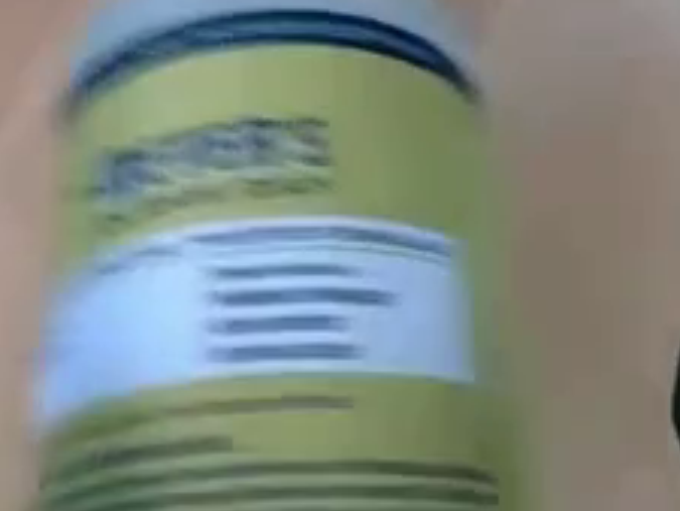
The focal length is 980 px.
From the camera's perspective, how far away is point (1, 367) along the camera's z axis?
17.6 centimetres

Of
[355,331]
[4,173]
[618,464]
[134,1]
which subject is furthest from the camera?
[4,173]

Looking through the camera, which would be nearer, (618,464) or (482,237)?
(482,237)

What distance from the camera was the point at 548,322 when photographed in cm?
18.3

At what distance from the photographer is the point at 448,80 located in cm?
13.8

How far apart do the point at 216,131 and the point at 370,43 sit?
2.5 centimetres

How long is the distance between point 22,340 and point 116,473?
80mm

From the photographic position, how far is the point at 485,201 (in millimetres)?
135

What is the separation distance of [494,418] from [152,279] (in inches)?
1.67

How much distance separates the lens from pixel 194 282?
11.3 cm

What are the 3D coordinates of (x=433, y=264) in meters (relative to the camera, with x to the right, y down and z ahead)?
(0.011, 0.001, 0.119)

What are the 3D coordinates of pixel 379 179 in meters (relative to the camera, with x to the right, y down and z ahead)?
(0.004, -0.009, 0.121)

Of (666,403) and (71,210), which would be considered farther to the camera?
(666,403)

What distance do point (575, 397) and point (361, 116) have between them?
7.7cm

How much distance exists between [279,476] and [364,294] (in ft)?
0.075

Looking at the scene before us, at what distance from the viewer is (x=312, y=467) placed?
0.103m

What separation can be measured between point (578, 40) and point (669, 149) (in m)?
0.030

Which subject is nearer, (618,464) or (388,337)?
(388,337)

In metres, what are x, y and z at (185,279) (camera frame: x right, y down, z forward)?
(-0.018, 0.003, 0.113)

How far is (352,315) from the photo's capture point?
0.365ft

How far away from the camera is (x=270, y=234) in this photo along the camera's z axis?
0.114 metres

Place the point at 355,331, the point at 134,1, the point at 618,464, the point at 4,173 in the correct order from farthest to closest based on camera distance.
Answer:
1. the point at 4,173
2. the point at 618,464
3. the point at 134,1
4. the point at 355,331

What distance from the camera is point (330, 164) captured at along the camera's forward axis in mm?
119
